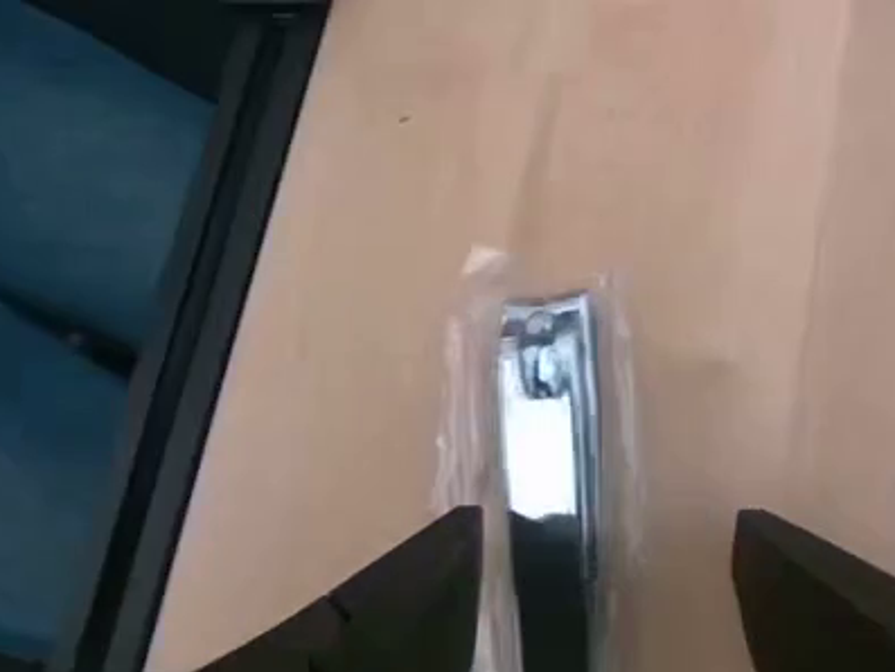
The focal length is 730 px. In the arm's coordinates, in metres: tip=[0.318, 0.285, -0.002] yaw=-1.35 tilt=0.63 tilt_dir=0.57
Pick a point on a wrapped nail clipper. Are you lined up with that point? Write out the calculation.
Wrapped nail clipper: at (544, 488)
Going straight down, the gripper lands at: (630, 536)
Error right in the picture ≈ -0.012 m
Error up in the picture ≈ 0.008 m
Picture right, in the arm's axes = (cos(yaw), sin(yaw)) = (cos(-1.35), sin(-1.35)) = (0.219, -0.976)
Picture up, in the arm's axes = (-sin(yaw), cos(yaw)) = (0.976, 0.219)
Move = error right * picture right + error up * picture up = -0.012 * (0.219, -0.976) + 0.008 * (0.976, 0.219) = (0.005, 0.013) m
New position = tip + move = (0.318, 0.285) + (0.005, 0.013) = (0.323, 0.298) m
Distance to move = sqrt(0.005^2 + 0.013^2) = 0.014 m
Lined up (within 0.02 m)? 0.014 < 0.02, so yes
